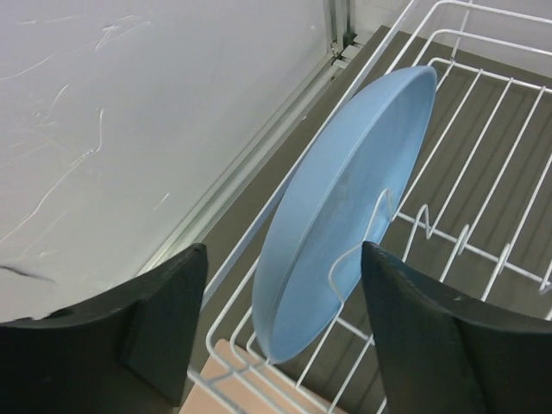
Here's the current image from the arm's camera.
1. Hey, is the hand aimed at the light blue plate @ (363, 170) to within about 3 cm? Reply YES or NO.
NO
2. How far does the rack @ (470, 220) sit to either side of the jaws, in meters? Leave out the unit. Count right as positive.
+0.171
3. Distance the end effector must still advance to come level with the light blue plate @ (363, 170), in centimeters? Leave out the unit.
8.0
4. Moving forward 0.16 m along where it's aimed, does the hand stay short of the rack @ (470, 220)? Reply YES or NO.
NO
